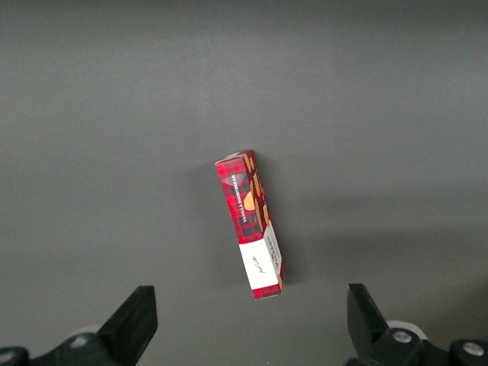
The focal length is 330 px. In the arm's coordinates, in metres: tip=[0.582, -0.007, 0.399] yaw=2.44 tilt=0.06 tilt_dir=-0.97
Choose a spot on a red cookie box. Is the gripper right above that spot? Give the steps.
Red cookie box: at (250, 224)
Where the gripper would land: (277, 176)
Error right in the picture ≈ -0.037 m
Error up in the picture ≈ -0.056 m
Picture right, in the arm's axes = (cos(yaw), sin(yaw)) = (cos(2.44), sin(2.44)) = (-0.764, 0.645)
Picture up, in the arm's axes = (-sin(yaw), cos(yaw)) = (-0.645, -0.764)
Move = error right × picture right + error up × picture up = -0.037 × (-0.764, 0.645) + (-0.056) × (-0.645, -0.764) = (0.064, 0.019) m
Target = tip + move = (0.582, -0.007) + (0.064, 0.019) = (0.646, 0.012) m
Distance to move = √(0.064² + 0.019²) = 0.067 m
Lined up (within 0.02 m)? 0.067 ≥ 0.02, so no
